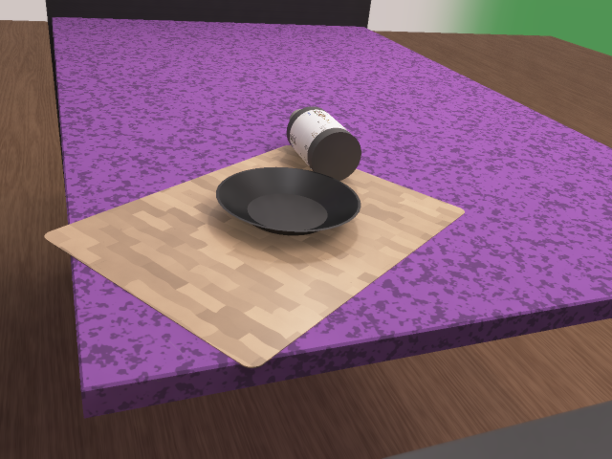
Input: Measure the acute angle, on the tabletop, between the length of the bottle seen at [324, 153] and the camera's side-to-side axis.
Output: Approximately 70 degrees
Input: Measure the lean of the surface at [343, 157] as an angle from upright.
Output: Approximately 0 degrees
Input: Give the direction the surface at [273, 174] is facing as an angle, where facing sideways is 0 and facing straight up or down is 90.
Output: Approximately 58 degrees
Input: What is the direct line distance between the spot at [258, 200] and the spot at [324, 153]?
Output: Approximately 11 cm
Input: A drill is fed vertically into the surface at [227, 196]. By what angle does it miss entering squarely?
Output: Approximately 32 degrees
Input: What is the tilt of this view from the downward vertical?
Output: Approximately 61 degrees
